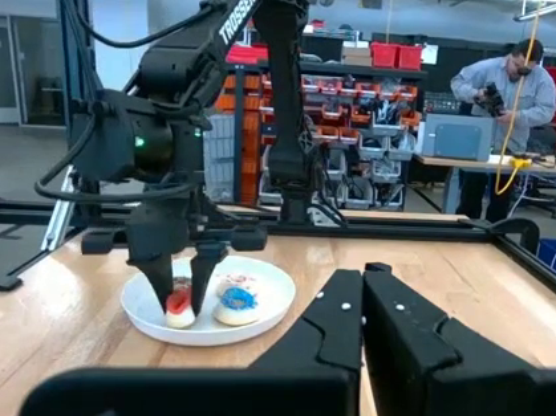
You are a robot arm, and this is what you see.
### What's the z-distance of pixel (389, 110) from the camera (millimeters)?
about 2309 mm

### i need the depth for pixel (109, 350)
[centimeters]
about 42.6 cm

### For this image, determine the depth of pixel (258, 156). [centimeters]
about 263.7 cm

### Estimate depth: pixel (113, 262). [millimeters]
about 623 mm

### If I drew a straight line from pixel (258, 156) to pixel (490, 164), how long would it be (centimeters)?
about 131.6 cm

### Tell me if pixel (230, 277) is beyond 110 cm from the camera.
no

